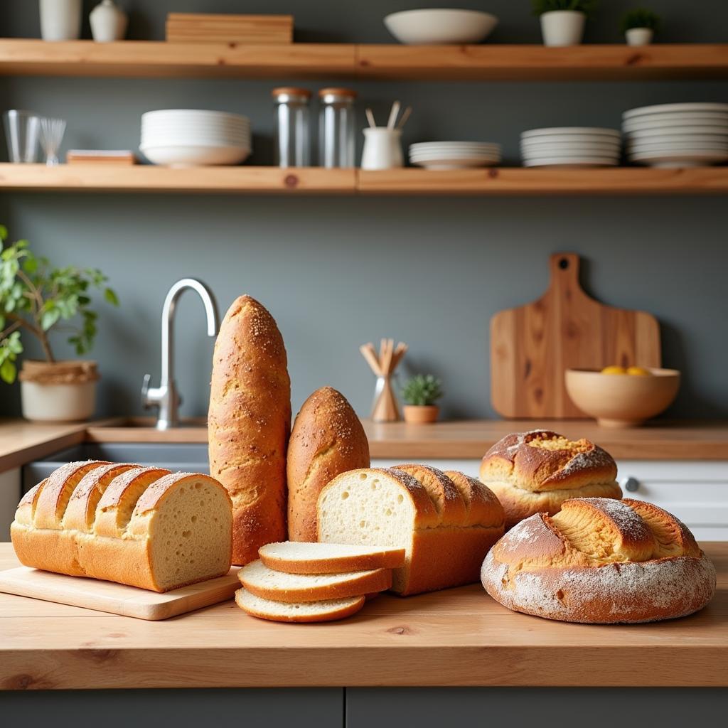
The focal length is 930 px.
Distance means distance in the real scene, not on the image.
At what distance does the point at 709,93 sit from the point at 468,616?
248cm

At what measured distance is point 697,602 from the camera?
0.95m

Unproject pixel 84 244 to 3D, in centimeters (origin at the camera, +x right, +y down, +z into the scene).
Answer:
(-90, -39, 301)

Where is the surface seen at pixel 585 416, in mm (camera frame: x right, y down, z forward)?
(698, 165, 2938)

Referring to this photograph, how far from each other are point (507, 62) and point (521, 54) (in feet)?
0.15

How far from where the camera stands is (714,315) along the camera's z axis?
3.01 meters

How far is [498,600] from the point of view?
3.24 feet

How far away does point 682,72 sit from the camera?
2.80 meters

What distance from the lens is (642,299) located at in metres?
3.00

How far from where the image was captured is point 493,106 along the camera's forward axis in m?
2.97

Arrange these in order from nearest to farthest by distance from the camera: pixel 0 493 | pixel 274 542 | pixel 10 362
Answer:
pixel 274 542, pixel 0 493, pixel 10 362

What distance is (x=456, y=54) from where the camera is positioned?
2.67 metres

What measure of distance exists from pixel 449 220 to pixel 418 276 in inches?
8.0

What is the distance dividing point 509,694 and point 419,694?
9cm

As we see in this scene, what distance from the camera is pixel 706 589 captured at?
3.15ft

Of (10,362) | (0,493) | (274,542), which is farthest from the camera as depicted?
(10,362)

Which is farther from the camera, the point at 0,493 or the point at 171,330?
the point at 171,330

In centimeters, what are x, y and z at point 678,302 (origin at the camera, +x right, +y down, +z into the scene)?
(101, -20, 300)

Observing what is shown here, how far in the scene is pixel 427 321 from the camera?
3020 millimetres

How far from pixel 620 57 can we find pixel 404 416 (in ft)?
4.00

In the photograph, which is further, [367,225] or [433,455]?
[367,225]

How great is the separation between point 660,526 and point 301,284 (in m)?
2.12
